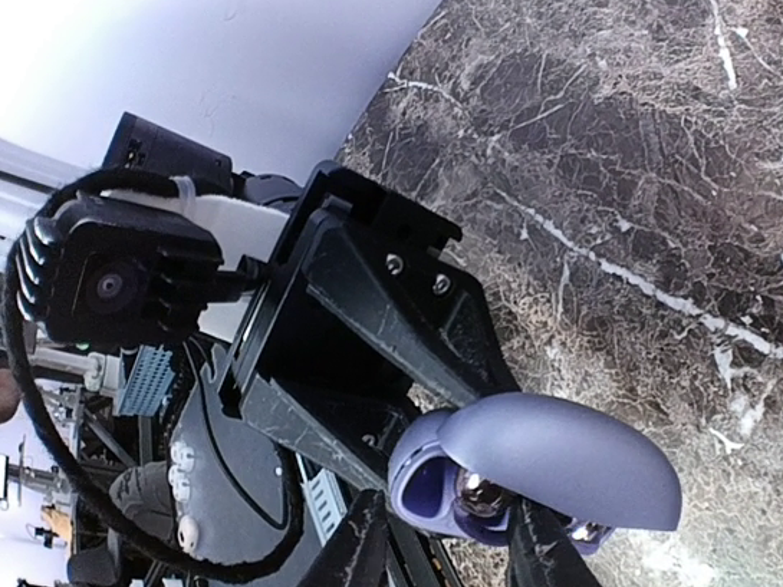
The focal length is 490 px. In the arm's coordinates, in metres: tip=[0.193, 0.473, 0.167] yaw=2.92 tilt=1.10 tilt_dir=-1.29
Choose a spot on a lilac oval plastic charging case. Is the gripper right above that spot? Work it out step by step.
Lilac oval plastic charging case: at (556, 452)
Going straight down, the gripper lands at: (472, 509)
Offset right in the image ~ 0.025 m
Offset up in the image ~ 0.011 m
Image right, in the arm's axes = (cos(yaw), sin(yaw)) = (cos(2.92), sin(2.92)) = (-0.976, 0.220)
Image up, in the arm's axes = (-sin(yaw), cos(yaw)) = (-0.220, -0.976)
Move = offset right * image right + offset up * image up = 0.025 * (-0.976, 0.220) + 0.011 * (-0.220, -0.976) = (-0.027, -0.005) m
Target = tip + move = (0.193, 0.473) + (-0.027, -0.005) = (0.166, 0.468) m
Length of the move = sqrt((-0.027)**2 + (-0.005)**2) = 0.027 m
Lined up (within 0.02 m)? 0.027 >= 0.02, so no
